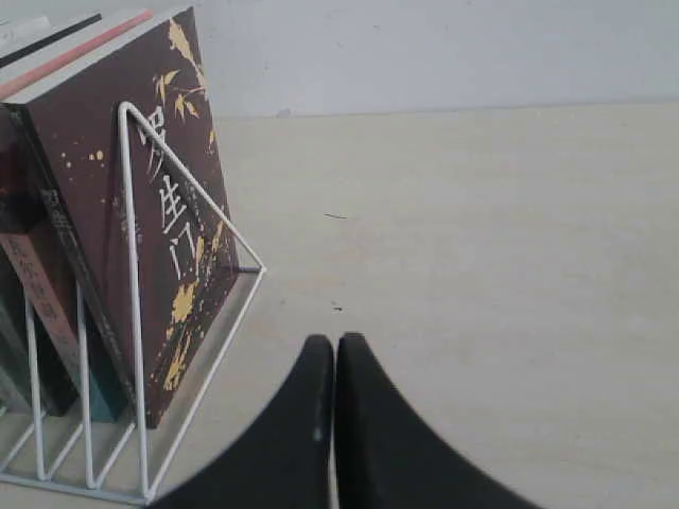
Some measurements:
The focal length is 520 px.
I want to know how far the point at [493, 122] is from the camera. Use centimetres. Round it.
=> 61
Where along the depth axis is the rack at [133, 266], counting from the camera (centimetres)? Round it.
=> 26
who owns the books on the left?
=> Can't tell from the photo.
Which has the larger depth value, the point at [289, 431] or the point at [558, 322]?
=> point at [558, 322]
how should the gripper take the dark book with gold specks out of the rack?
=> Pinch by the spine, lift straight up.
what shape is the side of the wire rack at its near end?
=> It's roughly a triangle made of bent wire.
